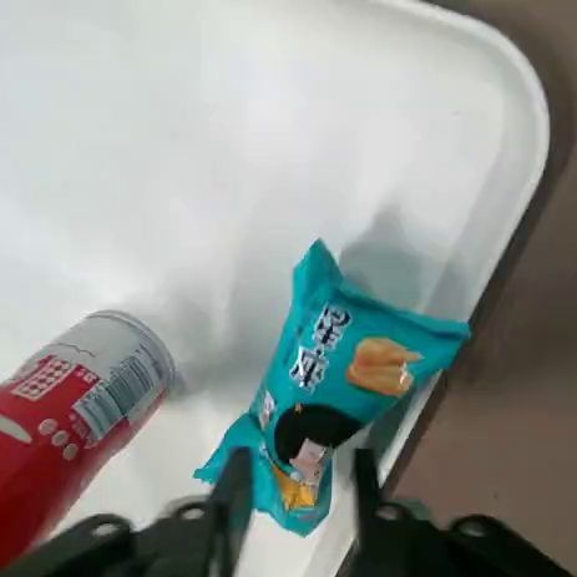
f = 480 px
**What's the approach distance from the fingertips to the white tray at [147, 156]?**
about 0.032 meters

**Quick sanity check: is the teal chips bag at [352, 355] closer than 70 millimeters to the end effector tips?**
yes

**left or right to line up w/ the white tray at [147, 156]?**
left

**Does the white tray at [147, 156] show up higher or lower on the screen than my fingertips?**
higher

